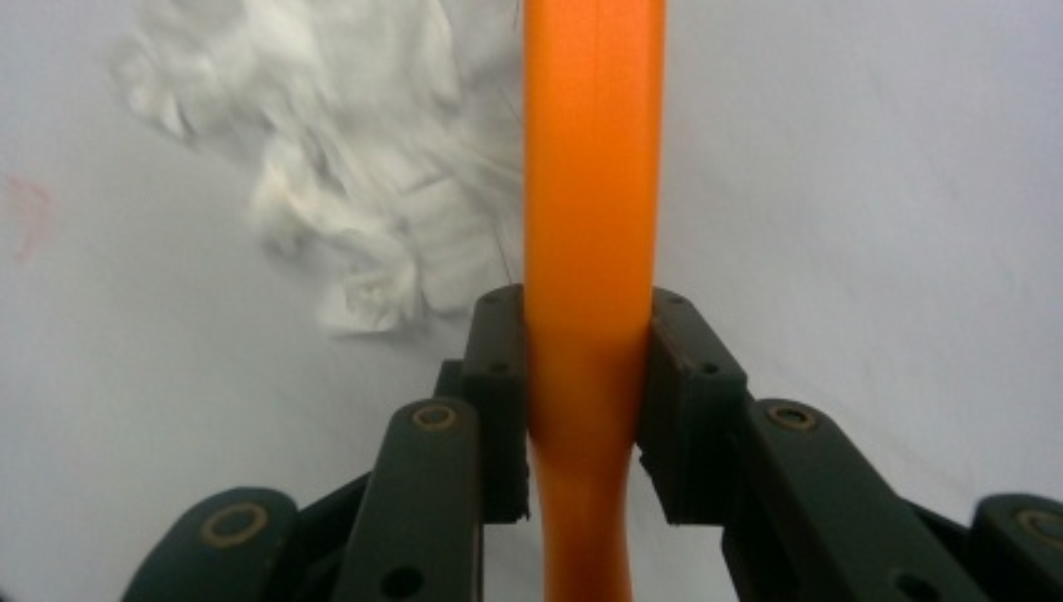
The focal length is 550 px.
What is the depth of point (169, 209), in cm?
17.3
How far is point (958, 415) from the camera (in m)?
0.153
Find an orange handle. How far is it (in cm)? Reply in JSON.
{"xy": [595, 38], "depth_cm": 8.1}
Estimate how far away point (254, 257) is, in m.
0.170
